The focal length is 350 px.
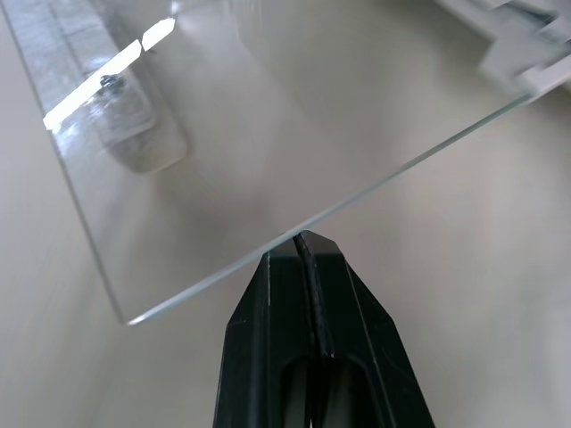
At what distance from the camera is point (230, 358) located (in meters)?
0.06

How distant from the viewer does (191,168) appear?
0.413 ft

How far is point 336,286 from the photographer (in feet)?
0.22

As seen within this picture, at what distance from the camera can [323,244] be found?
0.262 feet

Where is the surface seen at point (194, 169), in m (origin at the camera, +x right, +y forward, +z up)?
(-0.031, 0.125, 0.016)

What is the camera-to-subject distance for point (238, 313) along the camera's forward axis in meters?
0.07

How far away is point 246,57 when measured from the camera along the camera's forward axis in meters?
0.15

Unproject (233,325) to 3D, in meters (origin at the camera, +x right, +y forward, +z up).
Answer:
(-0.009, 0.067, -0.021)

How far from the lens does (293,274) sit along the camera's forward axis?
2.74 inches

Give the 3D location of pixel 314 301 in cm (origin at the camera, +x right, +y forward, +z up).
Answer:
(0.6, 6.5, -1.6)

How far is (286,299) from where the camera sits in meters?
0.06

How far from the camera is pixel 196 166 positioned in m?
0.13
